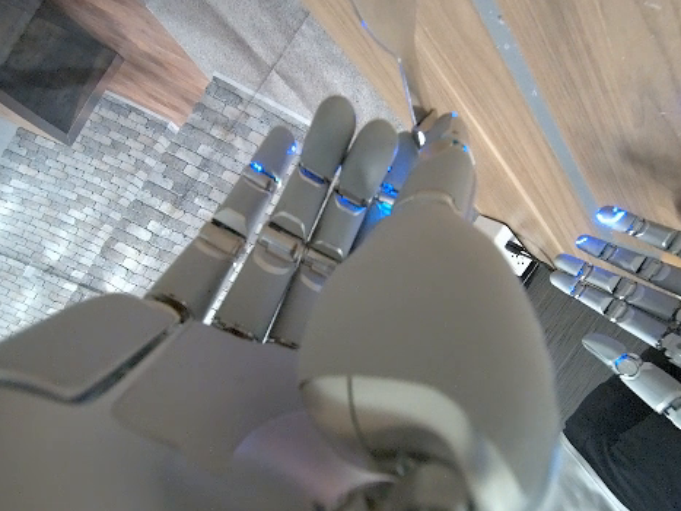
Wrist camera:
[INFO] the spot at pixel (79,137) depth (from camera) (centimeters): 41
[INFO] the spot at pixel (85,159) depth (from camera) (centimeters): 42
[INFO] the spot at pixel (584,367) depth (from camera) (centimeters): 145
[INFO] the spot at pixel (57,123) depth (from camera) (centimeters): 40
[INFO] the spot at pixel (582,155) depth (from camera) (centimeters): 32
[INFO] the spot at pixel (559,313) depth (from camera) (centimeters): 159
